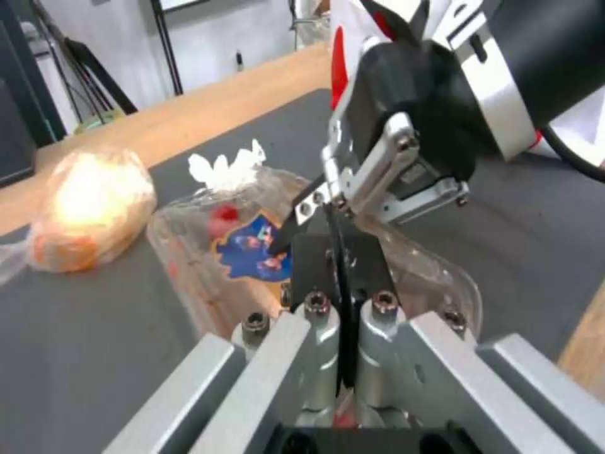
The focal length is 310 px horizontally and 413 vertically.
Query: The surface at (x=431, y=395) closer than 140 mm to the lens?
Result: Yes.
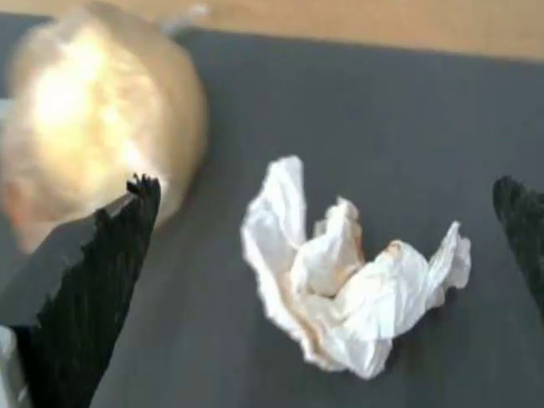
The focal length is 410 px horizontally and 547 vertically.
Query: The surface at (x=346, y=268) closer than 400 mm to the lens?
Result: Yes.
